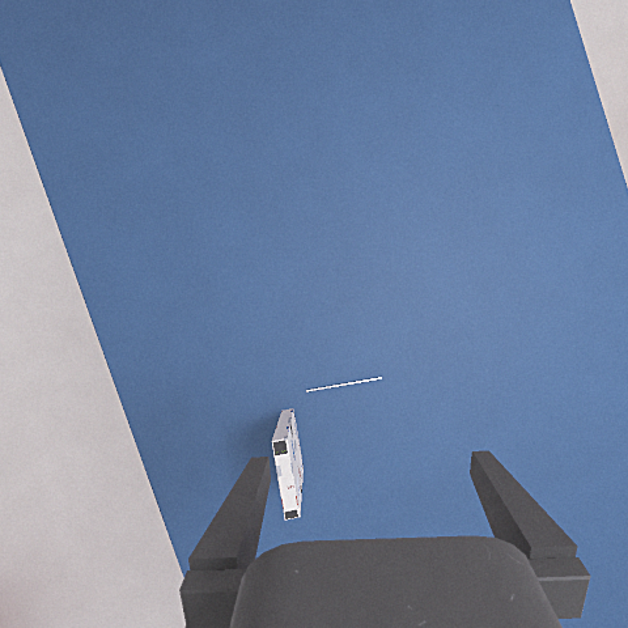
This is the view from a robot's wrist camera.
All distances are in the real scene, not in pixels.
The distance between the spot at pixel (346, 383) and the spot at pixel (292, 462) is 11.1 centimeters.
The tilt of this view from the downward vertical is 0 degrees.
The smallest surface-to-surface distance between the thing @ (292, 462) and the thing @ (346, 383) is 2.1 centimeters.
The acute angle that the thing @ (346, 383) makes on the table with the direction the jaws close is 8 degrees.
